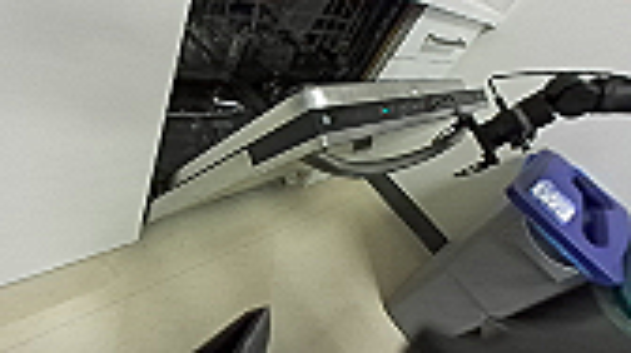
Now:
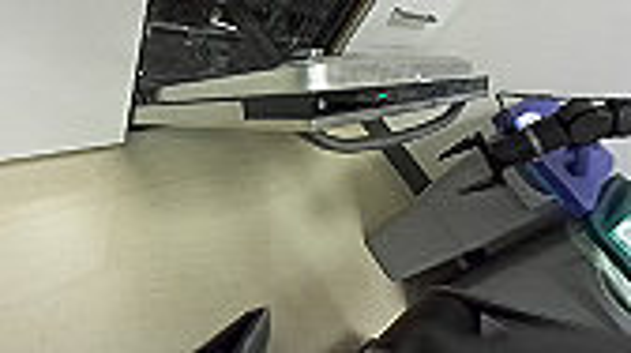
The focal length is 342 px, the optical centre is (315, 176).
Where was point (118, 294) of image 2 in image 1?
out of view
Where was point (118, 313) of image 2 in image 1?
out of view
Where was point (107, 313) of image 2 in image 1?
out of view
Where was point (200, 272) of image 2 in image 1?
out of view
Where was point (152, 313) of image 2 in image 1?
out of view
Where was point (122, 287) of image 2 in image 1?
out of view
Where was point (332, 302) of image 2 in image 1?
out of view
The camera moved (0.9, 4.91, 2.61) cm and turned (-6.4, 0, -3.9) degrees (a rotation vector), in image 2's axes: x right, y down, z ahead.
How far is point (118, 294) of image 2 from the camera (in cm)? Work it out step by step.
Same point in image 1: out of view, so can't triangulate
Estimated depth ≈ 81.1 cm
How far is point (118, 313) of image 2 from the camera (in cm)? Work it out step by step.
Same point in image 1: out of view, so can't triangulate
Estimated depth ≈ 77.8 cm
